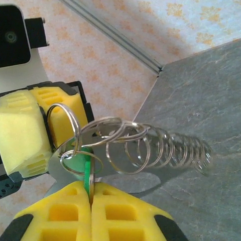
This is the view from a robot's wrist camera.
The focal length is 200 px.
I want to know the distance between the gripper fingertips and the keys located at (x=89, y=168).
Roughly 0.013 meters.
